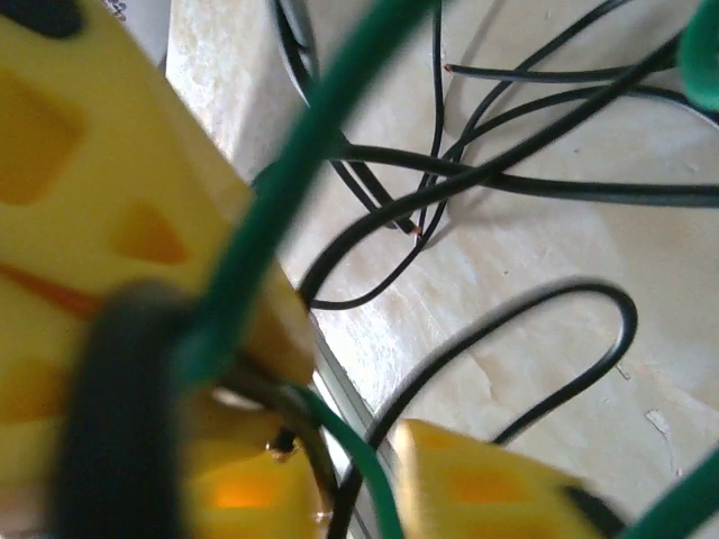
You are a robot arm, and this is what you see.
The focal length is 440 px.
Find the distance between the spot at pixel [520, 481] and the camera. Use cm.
About 6.6 cm.

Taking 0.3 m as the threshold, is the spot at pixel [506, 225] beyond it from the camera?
No.

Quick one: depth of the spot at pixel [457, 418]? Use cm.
About 19.4 cm.

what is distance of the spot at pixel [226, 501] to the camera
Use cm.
About 6.5 cm.

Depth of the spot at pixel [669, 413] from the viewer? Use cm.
About 12.6 cm.

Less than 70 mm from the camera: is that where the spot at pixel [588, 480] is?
No.

